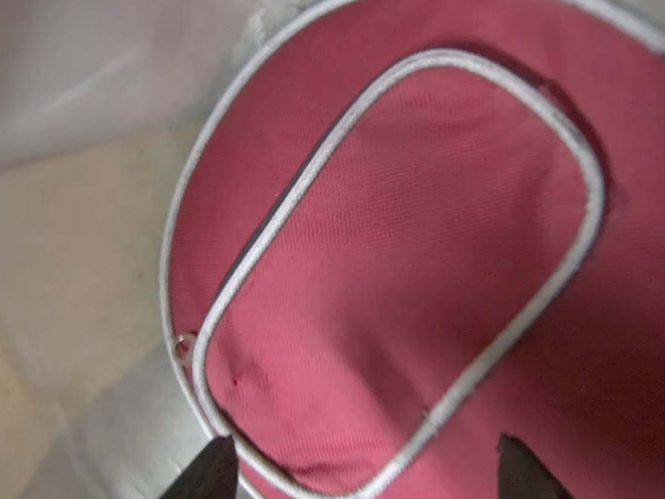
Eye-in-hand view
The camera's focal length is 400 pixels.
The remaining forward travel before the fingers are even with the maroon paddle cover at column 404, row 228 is 2.2 inches.
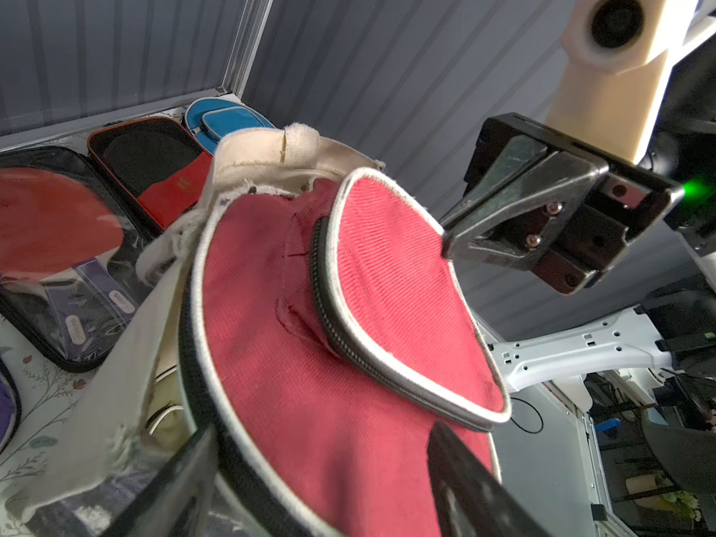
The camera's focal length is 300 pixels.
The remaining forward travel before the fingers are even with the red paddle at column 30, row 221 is 11.1 inches.
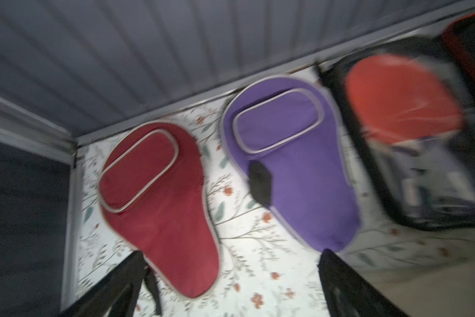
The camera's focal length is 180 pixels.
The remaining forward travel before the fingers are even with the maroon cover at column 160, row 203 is 6.1 inches.
